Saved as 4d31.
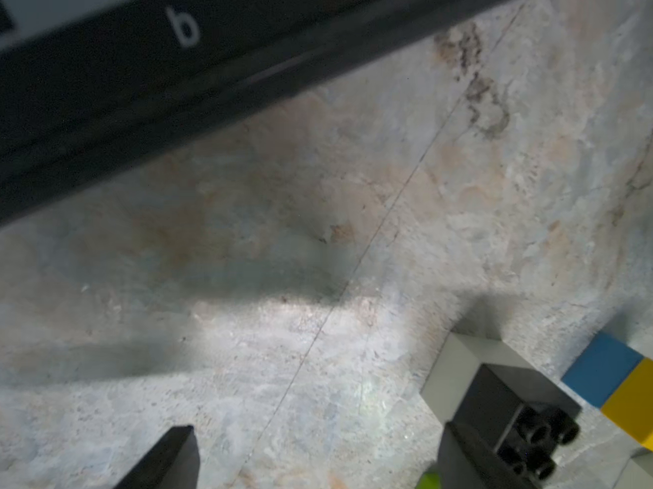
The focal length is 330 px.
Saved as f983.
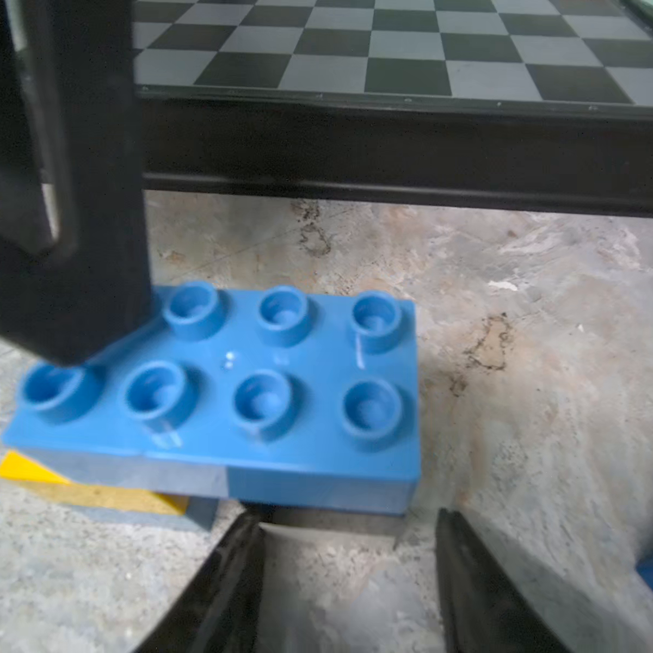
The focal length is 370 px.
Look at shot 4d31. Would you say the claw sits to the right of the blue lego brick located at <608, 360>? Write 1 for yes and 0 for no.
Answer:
0
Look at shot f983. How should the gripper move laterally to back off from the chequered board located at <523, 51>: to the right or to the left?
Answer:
left
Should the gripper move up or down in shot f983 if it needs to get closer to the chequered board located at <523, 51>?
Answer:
up
